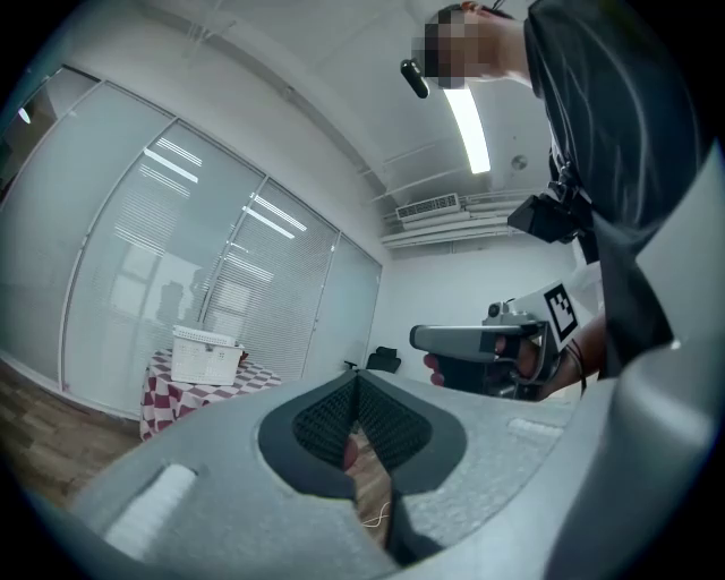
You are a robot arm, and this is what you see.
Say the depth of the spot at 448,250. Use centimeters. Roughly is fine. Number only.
263
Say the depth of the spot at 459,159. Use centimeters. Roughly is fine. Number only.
181
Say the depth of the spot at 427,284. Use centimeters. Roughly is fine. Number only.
263
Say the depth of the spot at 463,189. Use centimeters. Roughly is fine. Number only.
223
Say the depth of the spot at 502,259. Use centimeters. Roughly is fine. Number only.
208
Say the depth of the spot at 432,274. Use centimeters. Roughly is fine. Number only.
265
